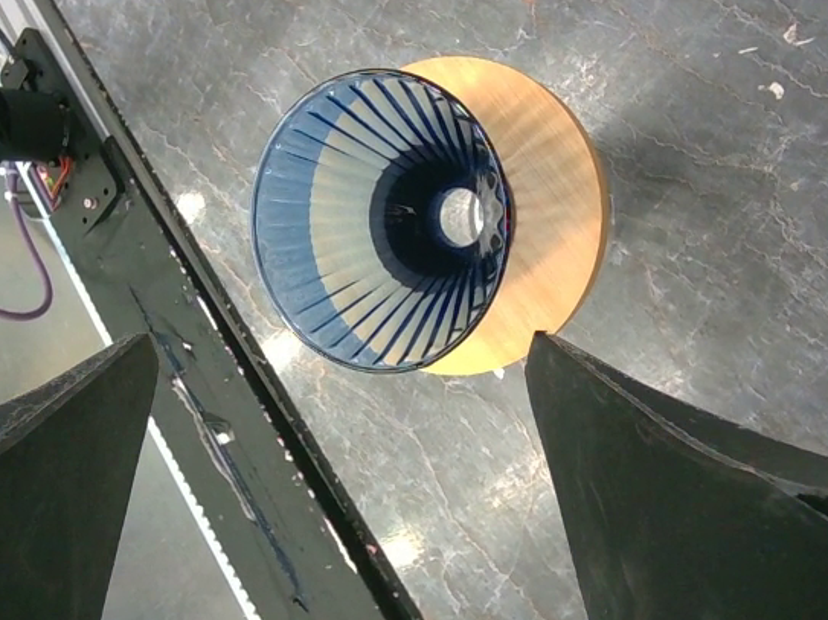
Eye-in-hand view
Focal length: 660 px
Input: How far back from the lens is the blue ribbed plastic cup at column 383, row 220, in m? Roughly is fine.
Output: 0.26
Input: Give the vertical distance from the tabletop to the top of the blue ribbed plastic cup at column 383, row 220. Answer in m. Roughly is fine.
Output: 0.19
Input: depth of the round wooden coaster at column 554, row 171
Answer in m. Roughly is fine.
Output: 0.22
